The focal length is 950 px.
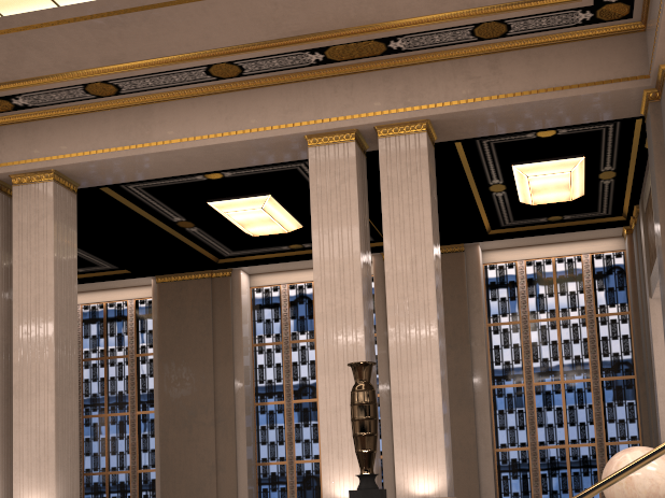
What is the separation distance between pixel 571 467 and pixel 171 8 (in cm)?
1200

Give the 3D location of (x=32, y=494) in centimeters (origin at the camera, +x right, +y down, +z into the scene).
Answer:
(-444, 361, 1382)

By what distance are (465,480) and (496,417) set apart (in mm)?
1588

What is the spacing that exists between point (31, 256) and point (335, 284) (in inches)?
190

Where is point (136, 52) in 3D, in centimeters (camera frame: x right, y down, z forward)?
(-267, -264, 1358)

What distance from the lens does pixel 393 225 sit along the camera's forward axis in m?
13.4

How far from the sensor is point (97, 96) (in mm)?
14674

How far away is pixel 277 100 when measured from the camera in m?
14.2

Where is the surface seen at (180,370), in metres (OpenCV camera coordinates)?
(-3.37, 2.69, 20.95)

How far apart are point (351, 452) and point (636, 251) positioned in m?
8.50

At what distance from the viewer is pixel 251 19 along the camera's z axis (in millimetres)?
12844

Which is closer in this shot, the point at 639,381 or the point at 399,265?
the point at 399,265

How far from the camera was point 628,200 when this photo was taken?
1790 cm

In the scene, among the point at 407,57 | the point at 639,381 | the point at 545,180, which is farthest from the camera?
the point at 639,381

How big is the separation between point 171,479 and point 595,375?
9.35 m

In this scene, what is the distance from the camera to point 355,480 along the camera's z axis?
12.7m

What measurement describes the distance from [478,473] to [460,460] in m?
0.45

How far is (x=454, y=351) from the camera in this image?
19.5 meters

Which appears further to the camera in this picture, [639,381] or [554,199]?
[639,381]

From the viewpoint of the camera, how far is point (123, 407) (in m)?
21.8

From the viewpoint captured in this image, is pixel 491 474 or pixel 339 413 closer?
pixel 339 413

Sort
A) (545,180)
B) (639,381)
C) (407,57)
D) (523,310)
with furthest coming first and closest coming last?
(523,310) > (639,381) > (545,180) > (407,57)

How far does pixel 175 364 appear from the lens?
2102 centimetres
